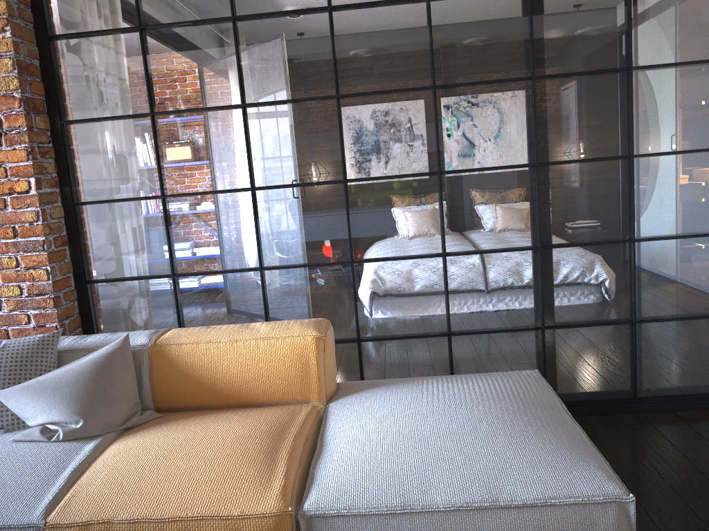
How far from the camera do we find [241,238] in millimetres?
2863

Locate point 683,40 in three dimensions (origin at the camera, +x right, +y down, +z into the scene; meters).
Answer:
(1.40, -0.98, 2.62)

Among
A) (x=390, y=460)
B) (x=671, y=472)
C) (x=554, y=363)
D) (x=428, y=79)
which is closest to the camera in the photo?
(x=390, y=460)

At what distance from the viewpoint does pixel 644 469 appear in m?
2.37

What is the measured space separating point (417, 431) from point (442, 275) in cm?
104

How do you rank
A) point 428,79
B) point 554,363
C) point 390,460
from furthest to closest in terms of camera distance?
point 554,363
point 428,79
point 390,460

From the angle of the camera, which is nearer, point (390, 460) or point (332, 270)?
point (390, 460)

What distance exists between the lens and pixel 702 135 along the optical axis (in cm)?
268

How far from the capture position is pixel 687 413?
283 cm

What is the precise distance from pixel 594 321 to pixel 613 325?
0.30 feet

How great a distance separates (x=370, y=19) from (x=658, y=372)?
2075 millimetres

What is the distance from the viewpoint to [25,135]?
2636 mm

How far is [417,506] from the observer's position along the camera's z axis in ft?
5.33

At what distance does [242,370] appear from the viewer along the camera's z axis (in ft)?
7.72

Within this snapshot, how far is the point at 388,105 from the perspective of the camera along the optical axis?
107 inches

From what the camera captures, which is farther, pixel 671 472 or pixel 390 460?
pixel 671 472

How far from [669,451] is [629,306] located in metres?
0.66

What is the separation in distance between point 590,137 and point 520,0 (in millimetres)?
666

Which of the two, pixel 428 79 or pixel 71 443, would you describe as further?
pixel 428 79

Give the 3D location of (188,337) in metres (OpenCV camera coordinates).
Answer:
(-0.66, 0.27, 2.45)

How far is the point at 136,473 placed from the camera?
1.82m

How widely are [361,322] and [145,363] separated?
99 cm

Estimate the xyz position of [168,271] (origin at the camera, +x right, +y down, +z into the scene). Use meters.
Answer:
(-0.88, 0.01, 2.91)
